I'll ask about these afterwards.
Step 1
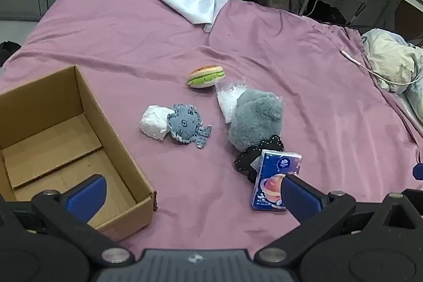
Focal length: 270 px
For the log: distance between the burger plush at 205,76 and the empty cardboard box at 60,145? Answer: 0.239 m
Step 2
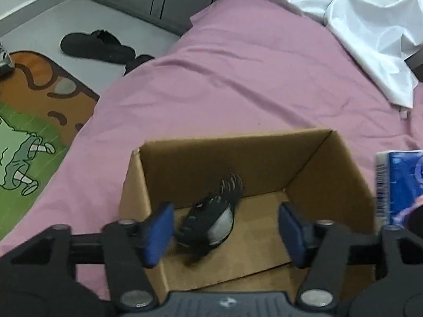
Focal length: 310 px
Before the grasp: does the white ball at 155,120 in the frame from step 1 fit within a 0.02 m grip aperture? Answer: nope
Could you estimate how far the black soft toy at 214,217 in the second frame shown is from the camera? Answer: 0.210 m
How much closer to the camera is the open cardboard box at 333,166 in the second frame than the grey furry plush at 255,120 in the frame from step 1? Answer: 0.091 m
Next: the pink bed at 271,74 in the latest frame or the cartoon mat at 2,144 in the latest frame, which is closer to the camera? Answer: the pink bed
